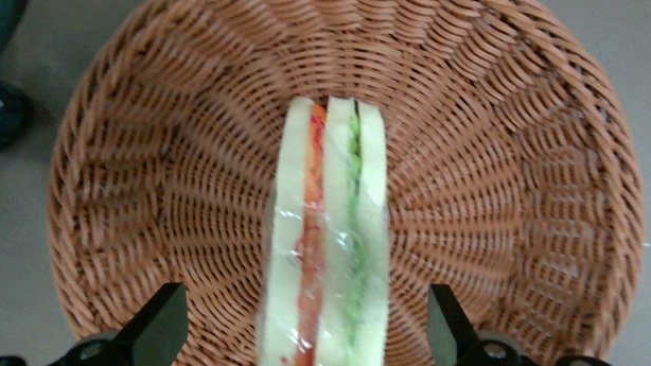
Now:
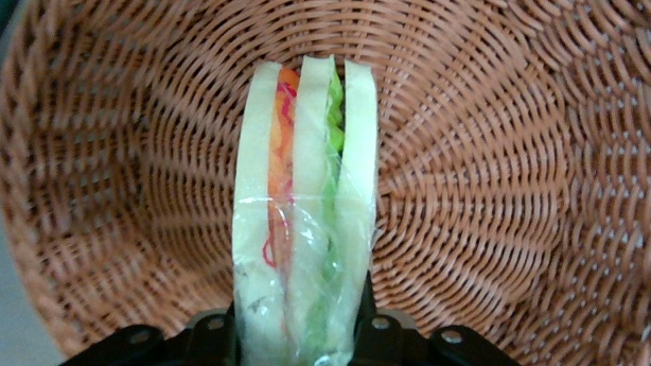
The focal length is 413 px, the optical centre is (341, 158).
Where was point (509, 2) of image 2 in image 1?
[478, 77]
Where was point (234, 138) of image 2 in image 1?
[250, 171]
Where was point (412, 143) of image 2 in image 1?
[398, 185]
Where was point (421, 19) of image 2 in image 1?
[409, 86]
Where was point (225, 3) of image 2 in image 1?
[249, 62]
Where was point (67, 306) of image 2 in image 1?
[95, 312]
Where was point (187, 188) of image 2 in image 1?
[204, 213]
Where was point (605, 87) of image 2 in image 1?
[550, 149]
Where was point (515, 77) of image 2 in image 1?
[482, 136]
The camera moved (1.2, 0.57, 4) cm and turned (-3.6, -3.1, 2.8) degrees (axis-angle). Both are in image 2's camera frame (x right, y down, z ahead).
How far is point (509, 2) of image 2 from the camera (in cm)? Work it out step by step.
Match in image 1: (478, 77)
Lens distortion: small
Without the rotation = (478, 77) rotated by (3.6, 3.1, -2.8) degrees = (501, 40)
Parallax in y = 40 − 2 = 38 px
Pixels from centre = 40 − 158 = -118 px
Depth = (focal length × move down − pixels from centre × move ahead) ÷ parallax = (413 × 0.57 − (-118) × 4) ÷ 38 = (235.41 − (-472)) ÷ 38 = 707.41 ÷ 38 = 18.6 cm
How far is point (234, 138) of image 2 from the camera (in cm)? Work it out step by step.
Match in image 1: (250, 171)
Lens distortion: small
Without the rotation = (250, 171) rotated by (3.6, 3.1, -2.8) degrees = (273, 149)
Parallax in x = 273 − 234 = 39 px
Pixels from centre = 273 − 341 = -68 px
Depth = (focal length × move right − pixels from centre × move ahead) ÷ parallax = (413 × 1.2 − (-68) × 4) ÷ 39 = (495.6 − (-272)) ÷ 39 = 767.6 ÷ 39 = 19.7 cm
